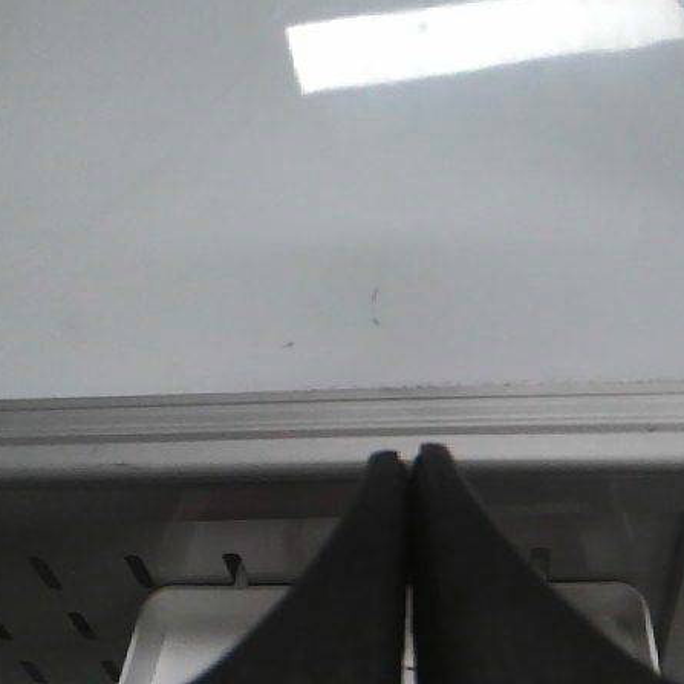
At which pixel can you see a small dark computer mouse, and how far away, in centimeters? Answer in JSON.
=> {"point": null, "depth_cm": null}
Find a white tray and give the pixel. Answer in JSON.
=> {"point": [222, 629]}
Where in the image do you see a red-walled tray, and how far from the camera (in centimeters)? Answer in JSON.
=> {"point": null, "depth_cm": null}
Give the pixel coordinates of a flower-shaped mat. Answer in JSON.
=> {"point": null}
